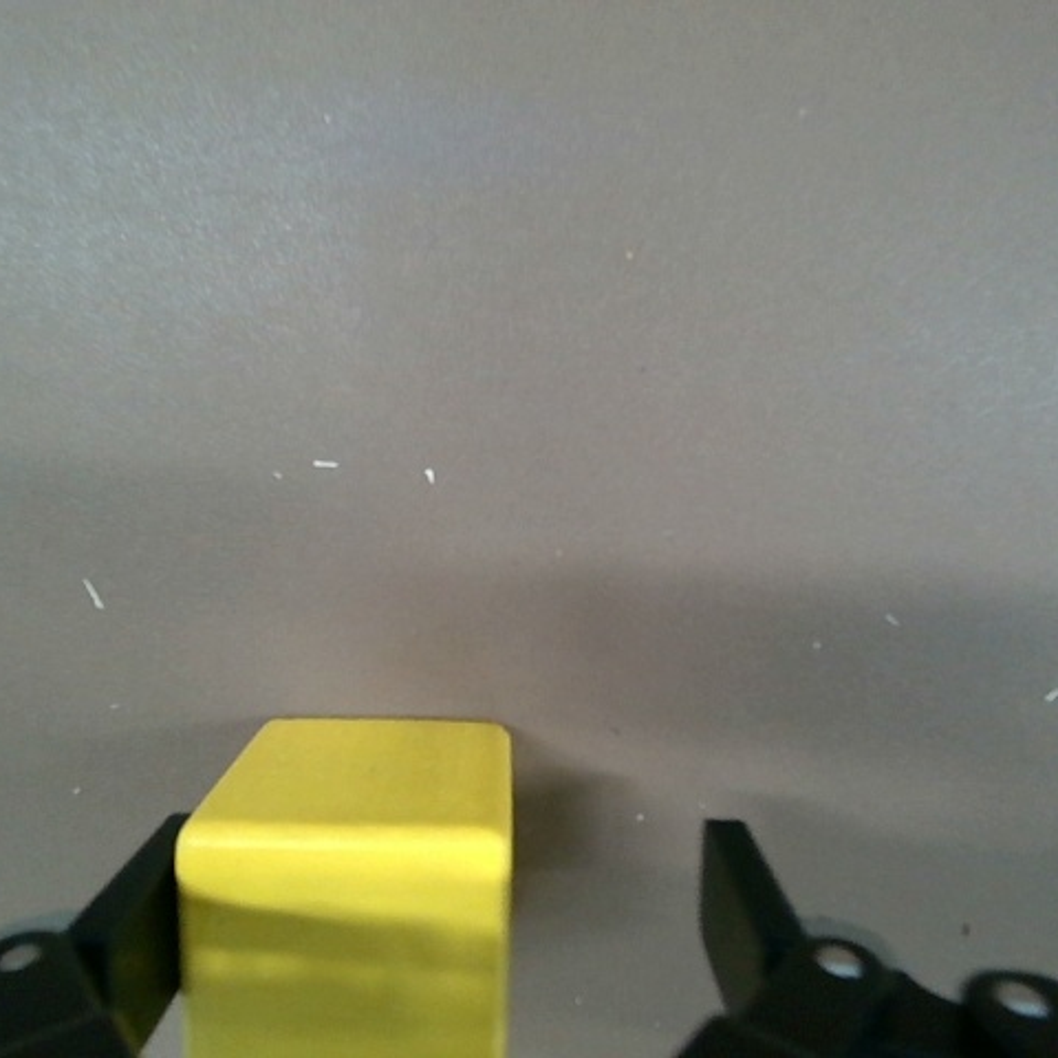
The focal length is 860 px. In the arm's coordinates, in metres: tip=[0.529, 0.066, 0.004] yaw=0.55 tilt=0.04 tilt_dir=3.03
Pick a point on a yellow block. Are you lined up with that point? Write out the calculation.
Yellow block: pixel (353, 882)
Spot straight below the gripper: (467, 842)
Gap right in the picture ~ -0.013 m
Gap up in the picture ~ 0.011 m (measured parallel to the ground, though from here the point appears below the landing spot)
Picture right, in the arm's axes = (cos(yaw), sin(yaw)) = (cos(0.55), sin(0.55)) = (0.853, 0.523)
Picture up, in the arm's axes = (-sin(yaw), cos(yaw)) = (-0.523, 0.853)
Move = gap right * picture right + gap up * picture up = -0.013 * (0.853, 0.523) + 0.011 * (-0.523, 0.853) = (-0.017, 0.003) m
New position = tip + move = (0.529, 0.066) + (-0.017, 0.003) = (0.512, 0.069) m
Length of the move = sqrt((-0.017)**2 + 0.003**2) = 0.017 m
Lined up (within 0.02 m)? 0.017 < 0.02, so yes
